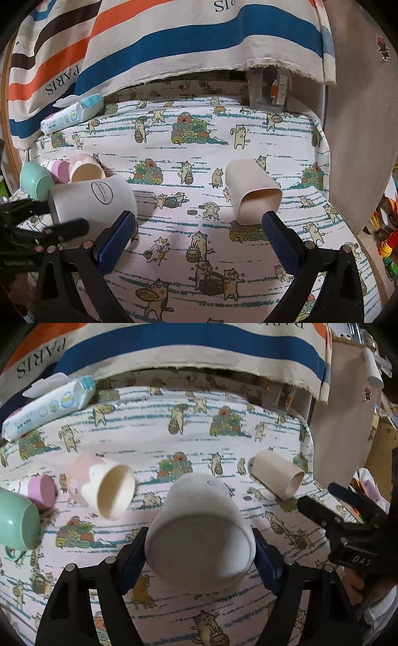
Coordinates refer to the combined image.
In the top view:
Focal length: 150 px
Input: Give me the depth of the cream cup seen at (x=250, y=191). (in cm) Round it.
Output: around 19 cm
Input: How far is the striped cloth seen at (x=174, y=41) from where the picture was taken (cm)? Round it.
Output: around 23 cm
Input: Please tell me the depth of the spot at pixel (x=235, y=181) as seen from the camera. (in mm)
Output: around 232 mm
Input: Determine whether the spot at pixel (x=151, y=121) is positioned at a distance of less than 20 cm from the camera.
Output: no
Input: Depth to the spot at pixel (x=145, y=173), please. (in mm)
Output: around 336 mm
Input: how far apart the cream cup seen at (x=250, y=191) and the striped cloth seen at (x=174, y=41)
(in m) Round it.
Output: around 0.31 m
